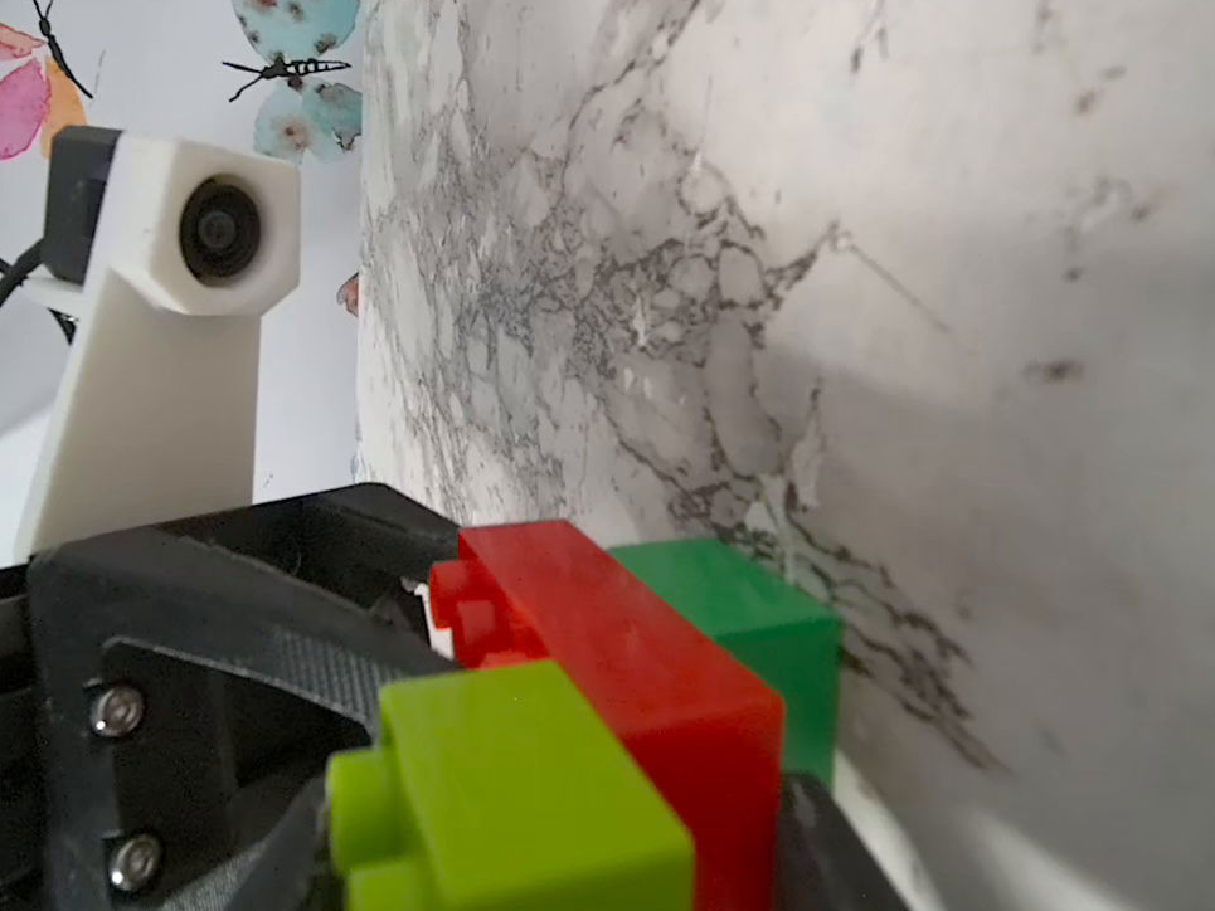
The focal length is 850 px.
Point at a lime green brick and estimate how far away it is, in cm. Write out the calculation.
Pixel: (514, 855)
Opposite edges: (346, 885), (693, 885)
Apparent size = 693 − 346 = 347 px
True size ≈ 2.7 cm
Depth = focal length × true size / apparent size = 850 × 2.7 / 347 = 6.6 cm
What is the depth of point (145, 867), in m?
0.121
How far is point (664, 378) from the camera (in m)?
0.152
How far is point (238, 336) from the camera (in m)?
0.174
